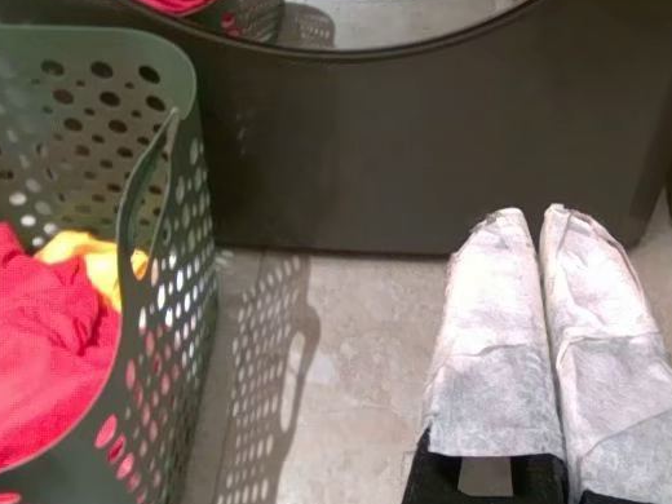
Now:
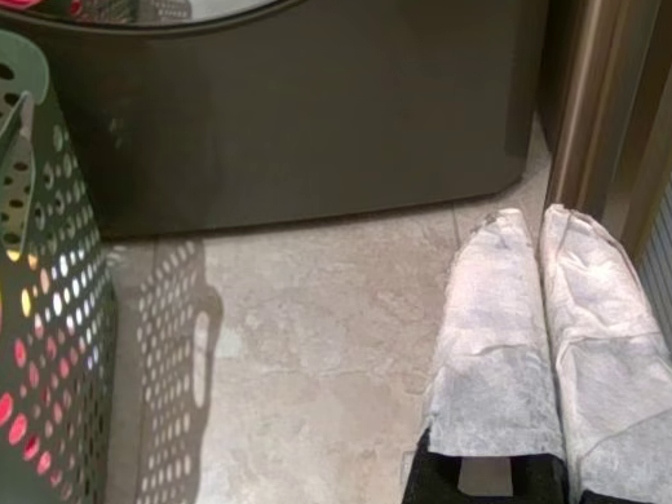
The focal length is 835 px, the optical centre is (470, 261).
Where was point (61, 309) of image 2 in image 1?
[171, 323]
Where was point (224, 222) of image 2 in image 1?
[332, 244]
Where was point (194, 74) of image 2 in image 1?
[333, 100]
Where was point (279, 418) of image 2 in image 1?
[362, 455]
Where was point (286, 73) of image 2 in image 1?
[425, 111]
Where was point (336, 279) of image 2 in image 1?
[437, 319]
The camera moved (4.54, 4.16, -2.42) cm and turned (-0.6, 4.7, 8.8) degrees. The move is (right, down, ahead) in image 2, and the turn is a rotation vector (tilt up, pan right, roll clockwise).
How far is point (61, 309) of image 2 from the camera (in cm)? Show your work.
In image 1: (171, 323)
Lens distortion: small
With the camera's turn undone = (171, 323) rotated by (0.6, -4.7, -8.8) degrees = (105, 368)
Parallax in y = 368 - 309 = 59 px
Pixels from centre = 368 - 261 = 107 px
Depth = (focal length * move down - pixels from centre * move ahead) / parallax = (835 * 4.16 - 107 * (-2.42)) / 59 = (3473.6 - (-258.94)) / 59 = 3732.54 / 59 = 63.3 cm
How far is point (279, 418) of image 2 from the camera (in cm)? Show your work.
In image 1: (362, 455)
Lens distortion: small
With the camera's turn undone = (362, 455) rotated by (0.6, -4.7, -8.8) degrees = (323, 468)
Parallax in y = 468 - 418 = 50 px
Pixels from centre = 468 - 261 = 207 px
Depth = (focal length * move down - pixels from centre * move ahead) / parallax = (835 * 4.16 - 207 * (-2.42)) / 50 = (3473.6 - (-500.94)) / 50 = 3974.54 / 50 = 79.5 cm
